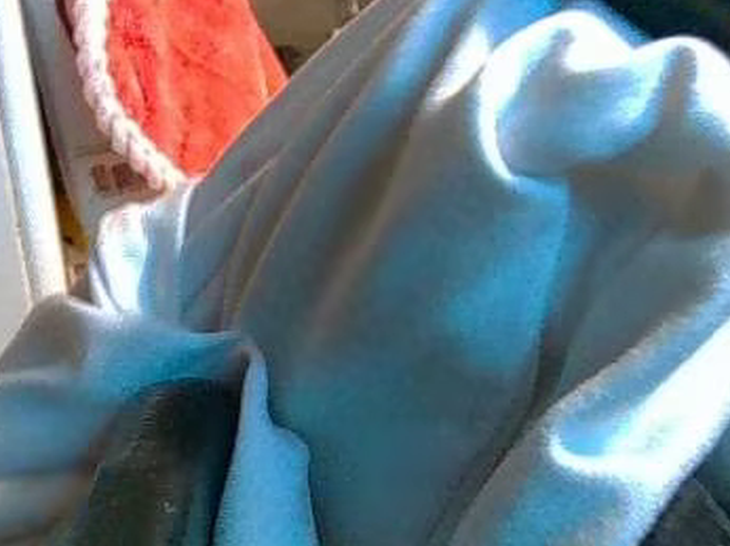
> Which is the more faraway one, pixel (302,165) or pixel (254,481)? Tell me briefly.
Looks like pixel (302,165).
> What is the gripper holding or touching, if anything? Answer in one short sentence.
I can't clearly make out a gripper here, so I can't tell whether it is holding anything.
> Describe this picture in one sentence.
A close-up of smooth, shiny blue-grey fabric draped in folds, with a fuzzy red item edged by a pale braided cord behind it at the top left.
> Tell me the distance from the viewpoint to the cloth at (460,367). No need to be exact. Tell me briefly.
About 3 inches from the camera.
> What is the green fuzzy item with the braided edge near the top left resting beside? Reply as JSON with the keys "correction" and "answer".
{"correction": "The fuzzy item with the braided edge is red, not green.", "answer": "It is beside the large draped blue-grey fabric."}
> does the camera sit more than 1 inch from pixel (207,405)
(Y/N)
Y
